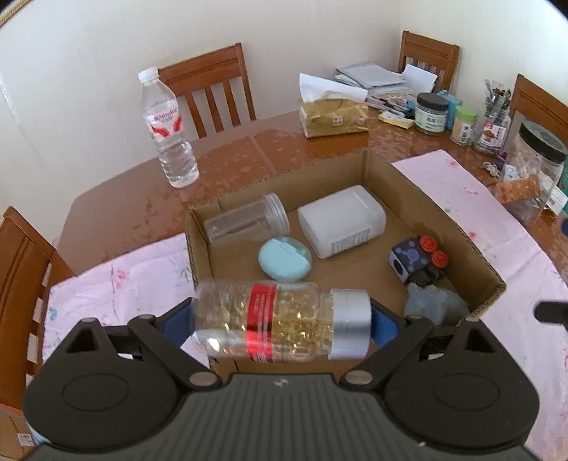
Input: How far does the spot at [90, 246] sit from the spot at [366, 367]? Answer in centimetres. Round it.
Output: I get 50 centimetres.
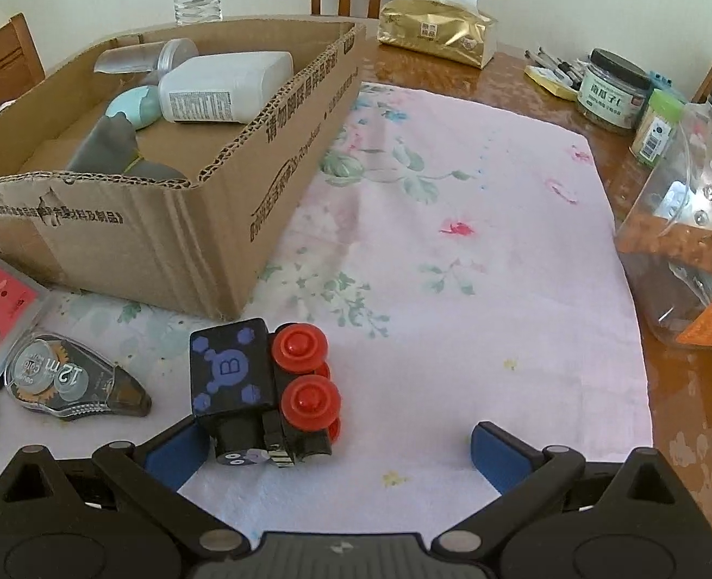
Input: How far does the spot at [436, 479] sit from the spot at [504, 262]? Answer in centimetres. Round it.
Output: I get 12 centimetres.
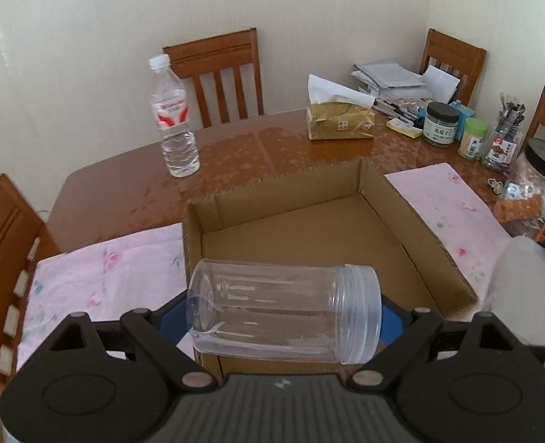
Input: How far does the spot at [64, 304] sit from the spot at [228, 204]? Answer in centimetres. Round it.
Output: I get 29 centimetres.
